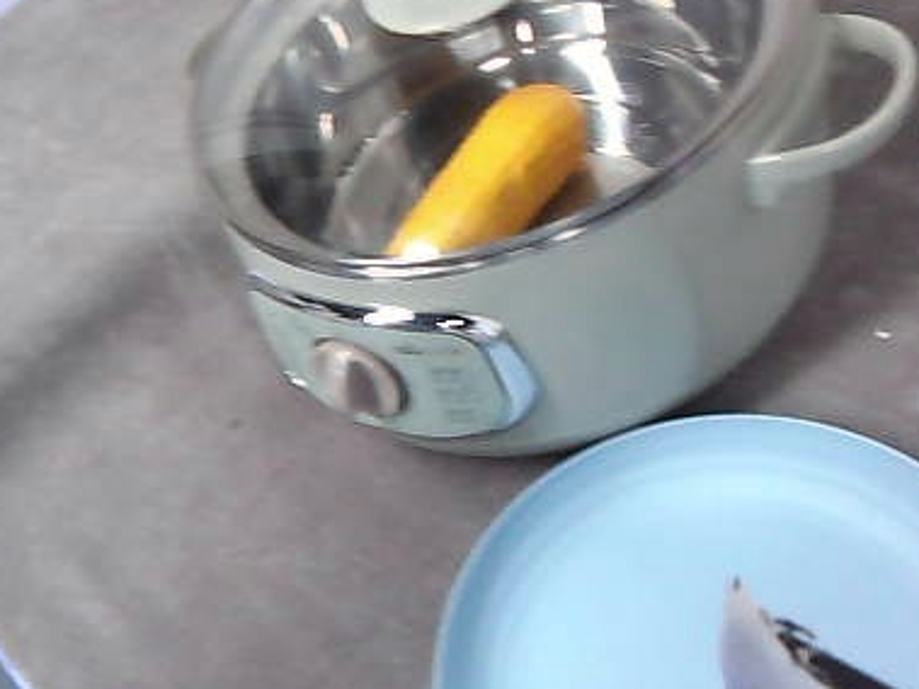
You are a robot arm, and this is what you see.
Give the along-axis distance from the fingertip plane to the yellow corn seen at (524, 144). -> Roughly 13.8 inches
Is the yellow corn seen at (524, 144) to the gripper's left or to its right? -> Right
